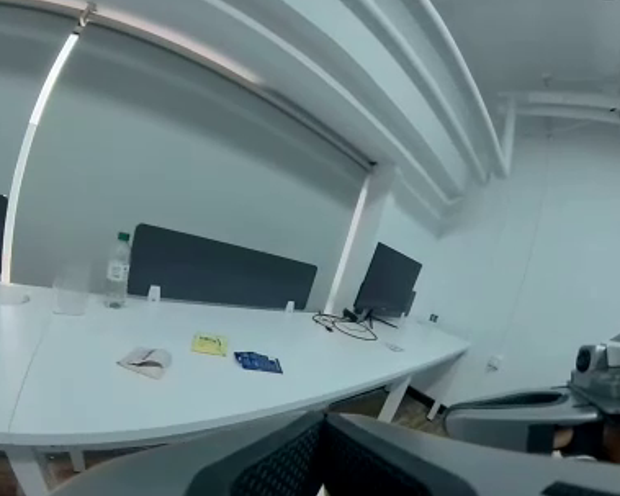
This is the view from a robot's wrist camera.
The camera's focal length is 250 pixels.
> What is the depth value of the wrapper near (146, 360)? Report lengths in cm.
41.8 cm
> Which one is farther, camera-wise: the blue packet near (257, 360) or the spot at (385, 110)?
The spot at (385, 110)
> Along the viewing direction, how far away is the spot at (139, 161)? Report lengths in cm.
89.8 cm
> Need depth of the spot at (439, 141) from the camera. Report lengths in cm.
167.8 cm
